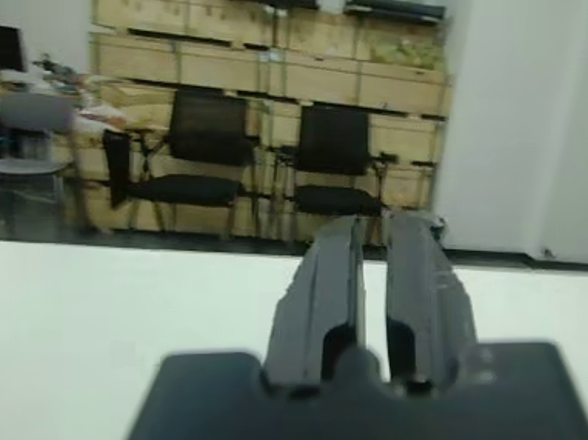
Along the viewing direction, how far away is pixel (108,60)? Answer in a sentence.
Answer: The z-distance from the camera to pixel (108,60) is 114.1in.
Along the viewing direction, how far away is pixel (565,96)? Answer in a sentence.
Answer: The z-distance from the camera to pixel (565,96) is 92.5in.
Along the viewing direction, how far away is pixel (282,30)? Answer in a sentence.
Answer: The z-distance from the camera to pixel (282,30) is 105.9in.
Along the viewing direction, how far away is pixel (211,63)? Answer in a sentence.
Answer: The z-distance from the camera to pixel (211,63) is 110.0in.
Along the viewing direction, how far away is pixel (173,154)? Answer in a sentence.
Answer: The z-distance from the camera to pixel (173,154) is 104.1in.
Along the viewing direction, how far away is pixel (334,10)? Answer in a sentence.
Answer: The z-distance from the camera to pixel (334,10) is 109.8in.
